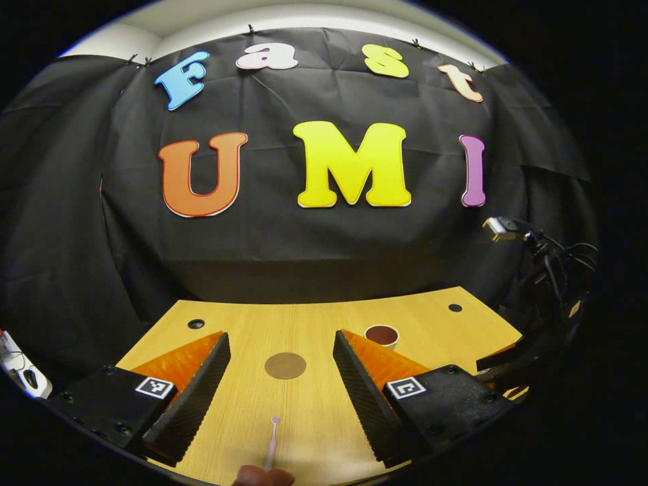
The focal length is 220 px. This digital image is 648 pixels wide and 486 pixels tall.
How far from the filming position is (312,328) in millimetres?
457

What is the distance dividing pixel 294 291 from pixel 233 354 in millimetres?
263

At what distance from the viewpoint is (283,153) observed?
501 millimetres

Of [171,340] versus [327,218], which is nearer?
[171,340]

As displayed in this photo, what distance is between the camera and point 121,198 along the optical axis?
397 mm

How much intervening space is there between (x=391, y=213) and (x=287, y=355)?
1.505 feet

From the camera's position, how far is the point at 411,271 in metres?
0.603

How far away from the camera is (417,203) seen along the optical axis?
55.6cm

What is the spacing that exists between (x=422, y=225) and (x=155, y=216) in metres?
0.764

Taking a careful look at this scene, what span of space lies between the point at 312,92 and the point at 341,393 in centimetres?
83.9

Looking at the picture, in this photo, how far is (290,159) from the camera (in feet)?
1.653

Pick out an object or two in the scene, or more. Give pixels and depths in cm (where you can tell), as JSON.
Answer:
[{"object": "cup", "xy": [382, 333], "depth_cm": 34.9}, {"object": "coaster", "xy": [285, 365], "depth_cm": 33.1}, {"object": "toothbrush", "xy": [272, 443]}]

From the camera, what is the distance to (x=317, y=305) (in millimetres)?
558

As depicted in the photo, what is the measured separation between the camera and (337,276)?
1.860 feet

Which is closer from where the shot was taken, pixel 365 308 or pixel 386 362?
pixel 386 362

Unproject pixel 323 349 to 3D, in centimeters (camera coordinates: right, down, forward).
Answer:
(0.7, 24.5, 38.7)

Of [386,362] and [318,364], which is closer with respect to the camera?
[386,362]

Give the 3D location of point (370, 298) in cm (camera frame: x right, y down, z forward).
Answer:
(14.1, 18.5, 60.8)
